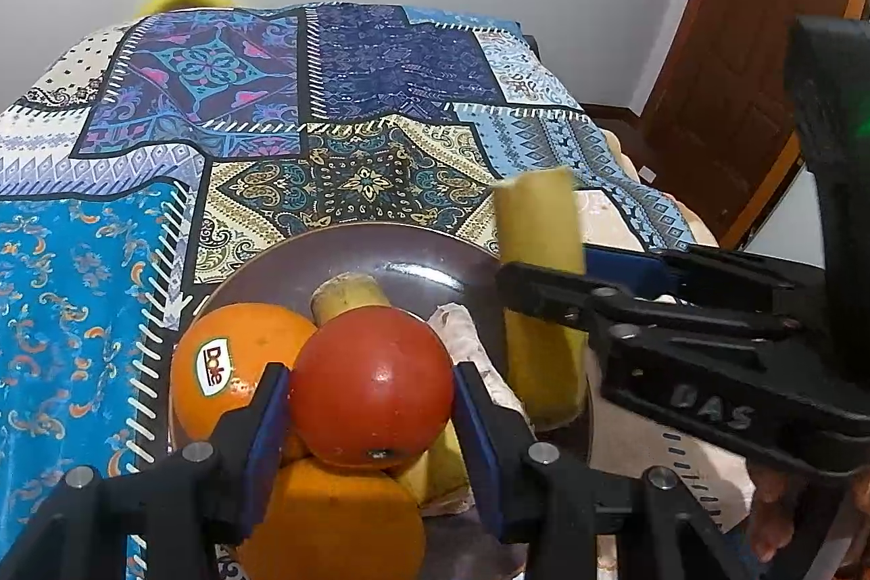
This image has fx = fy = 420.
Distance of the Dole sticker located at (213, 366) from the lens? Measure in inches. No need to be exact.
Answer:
About 5 inches
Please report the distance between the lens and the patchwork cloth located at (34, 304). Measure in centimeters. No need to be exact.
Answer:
About 17 centimeters
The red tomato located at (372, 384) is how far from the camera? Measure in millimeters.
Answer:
About 96 millimeters
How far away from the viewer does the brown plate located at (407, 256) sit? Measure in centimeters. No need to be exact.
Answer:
About 22 centimeters
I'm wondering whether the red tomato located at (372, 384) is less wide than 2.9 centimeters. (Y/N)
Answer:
N
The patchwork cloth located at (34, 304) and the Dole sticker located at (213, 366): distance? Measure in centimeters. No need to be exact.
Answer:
About 14 centimeters
